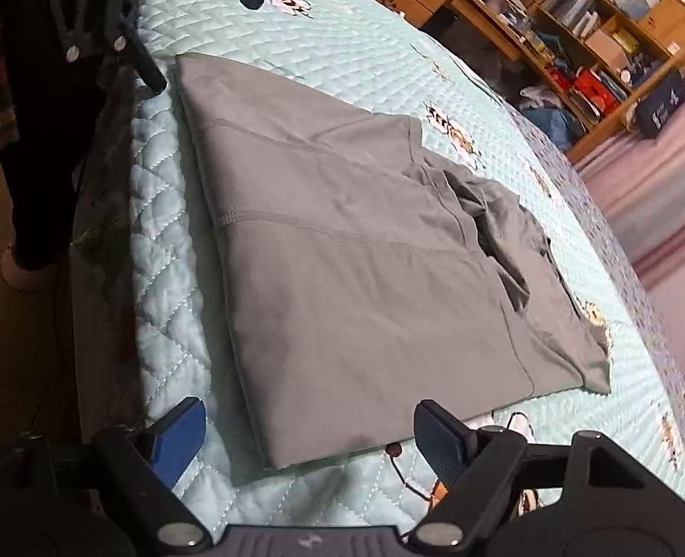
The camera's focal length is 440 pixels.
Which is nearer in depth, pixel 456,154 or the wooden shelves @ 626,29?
Pixel 456,154.
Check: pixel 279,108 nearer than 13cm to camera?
No.
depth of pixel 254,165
Approx. 21.3cm.
